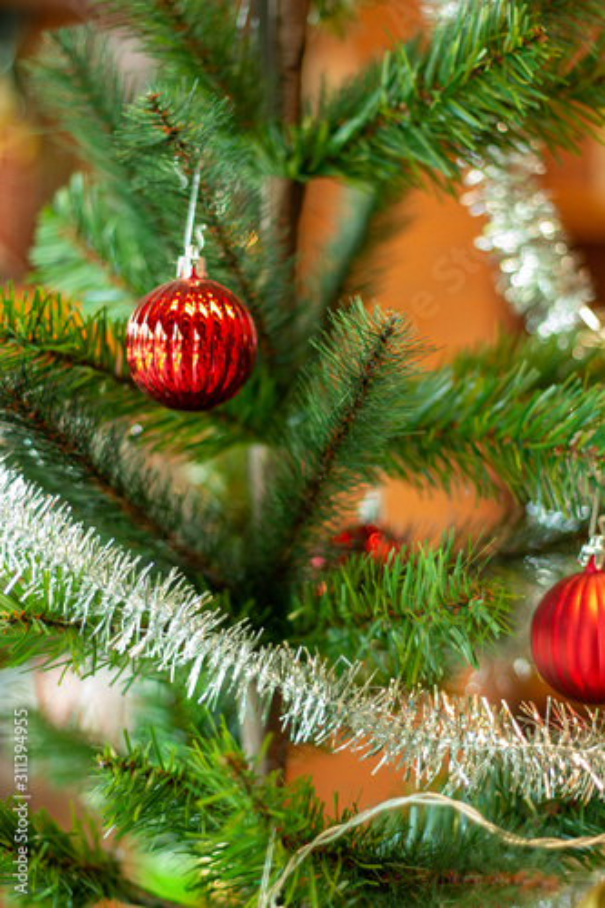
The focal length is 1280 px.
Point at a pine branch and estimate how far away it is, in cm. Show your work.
Pixel: (338, 429)
Endpoints: (273, 574), (389, 316)
Size in pixels = √((389 - 273)² + (574 - 316)²) = 283 px
Real size ≈ 12.7 cm
Distance = focal length × real size / size in pixels = 1280 × 12.7 / 283 = 57.4 cm
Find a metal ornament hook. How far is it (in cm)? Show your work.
Pixel: (193, 249)
Endpoints: (189, 276), (200, 158)
Size in pixels = √((200 - 189)² + (276 - 158)²) = 119 px
Real size ≈ 5.6 cm
Distance = focal length × real size / size in pixels = 1280 × 5.6 / 119 = 60.2 cm
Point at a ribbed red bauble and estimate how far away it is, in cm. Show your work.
Pixel: (191, 344)
Endpoints: (193, 271), (193, 409)
Size in pixels = 409 - 271 = 138 px
Real size ≈ 6.3 cm
Distance = focal length × real size / size in pixels = 1280 × 6.3 / 138 = 58.4 cm
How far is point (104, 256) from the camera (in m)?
0.742
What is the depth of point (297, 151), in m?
0.643
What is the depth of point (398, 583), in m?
0.573
